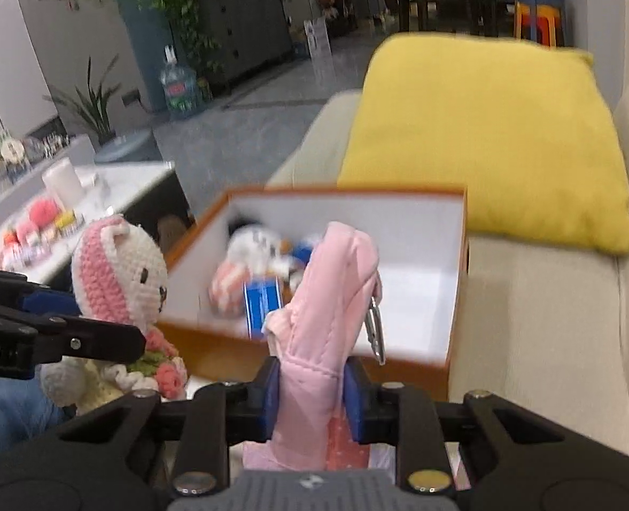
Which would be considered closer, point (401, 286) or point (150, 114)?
point (401, 286)

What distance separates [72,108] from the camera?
2.052 m

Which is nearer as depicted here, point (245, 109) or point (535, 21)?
point (535, 21)

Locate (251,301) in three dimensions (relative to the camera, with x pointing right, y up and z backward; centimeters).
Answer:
(-6.5, -4.7, -40.7)

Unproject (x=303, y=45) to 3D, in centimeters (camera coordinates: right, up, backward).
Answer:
(-11.3, 208.5, -358.6)

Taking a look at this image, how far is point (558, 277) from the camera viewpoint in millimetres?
426

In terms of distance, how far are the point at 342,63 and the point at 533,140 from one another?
3.100 metres

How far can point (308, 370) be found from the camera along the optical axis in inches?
4.79

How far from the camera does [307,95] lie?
8.369 feet

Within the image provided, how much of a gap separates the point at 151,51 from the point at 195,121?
2.196 feet

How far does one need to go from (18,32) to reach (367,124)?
2402 millimetres

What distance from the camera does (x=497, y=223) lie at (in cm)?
48.1

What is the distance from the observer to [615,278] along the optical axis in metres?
0.406

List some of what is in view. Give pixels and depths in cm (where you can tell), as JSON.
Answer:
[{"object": "water jug", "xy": [178, 85]}, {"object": "orange box", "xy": [453, 339]}, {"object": "grey sideboard", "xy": [240, 23], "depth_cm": 292.9}, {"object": "pink mini backpack", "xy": [320, 318], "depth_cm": 12.6}, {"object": "yellow cushion", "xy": [485, 135], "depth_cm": 48.6}, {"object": "cream sofa", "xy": [560, 318], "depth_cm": 38.0}]

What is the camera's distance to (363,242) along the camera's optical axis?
13.6 cm

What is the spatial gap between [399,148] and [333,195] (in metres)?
0.157

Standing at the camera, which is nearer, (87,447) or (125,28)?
(87,447)

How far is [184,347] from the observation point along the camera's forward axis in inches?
13.45
